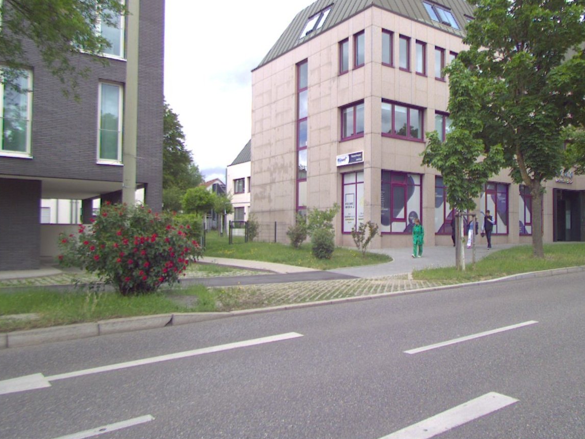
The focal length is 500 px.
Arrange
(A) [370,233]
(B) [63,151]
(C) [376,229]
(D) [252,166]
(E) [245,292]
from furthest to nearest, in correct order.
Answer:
(D) [252,166], (C) [376,229], (A) [370,233], (B) [63,151], (E) [245,292]

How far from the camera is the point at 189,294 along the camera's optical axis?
9189 millimetres

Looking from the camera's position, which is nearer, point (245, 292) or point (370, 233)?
point (245, 292)

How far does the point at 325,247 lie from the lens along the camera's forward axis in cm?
1903

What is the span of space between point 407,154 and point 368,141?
8.02 feet

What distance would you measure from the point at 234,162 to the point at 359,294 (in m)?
53.4

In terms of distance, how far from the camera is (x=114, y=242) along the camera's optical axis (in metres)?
7.99

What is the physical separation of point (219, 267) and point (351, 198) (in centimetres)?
987

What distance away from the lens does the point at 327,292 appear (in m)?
10.2

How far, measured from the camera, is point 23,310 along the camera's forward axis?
24.8 ft

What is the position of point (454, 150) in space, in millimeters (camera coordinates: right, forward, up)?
(4733, 14430, 1924)

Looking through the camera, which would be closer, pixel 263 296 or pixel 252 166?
pixel 263 296

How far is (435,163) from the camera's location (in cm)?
1451

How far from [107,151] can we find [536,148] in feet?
48.4

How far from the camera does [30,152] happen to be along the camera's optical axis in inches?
630

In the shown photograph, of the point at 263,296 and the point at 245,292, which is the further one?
the point at 245,292

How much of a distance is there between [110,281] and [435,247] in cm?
1702

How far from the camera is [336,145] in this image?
25604 mm

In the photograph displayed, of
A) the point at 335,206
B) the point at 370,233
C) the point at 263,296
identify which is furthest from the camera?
the point at 335,206

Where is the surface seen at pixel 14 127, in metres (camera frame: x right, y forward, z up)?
(-8.42, 15.82, 2.69)

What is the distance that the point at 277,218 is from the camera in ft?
100

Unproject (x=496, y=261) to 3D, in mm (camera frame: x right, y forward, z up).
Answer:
(6602, 15975, -1320)

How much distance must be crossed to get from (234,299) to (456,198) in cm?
862
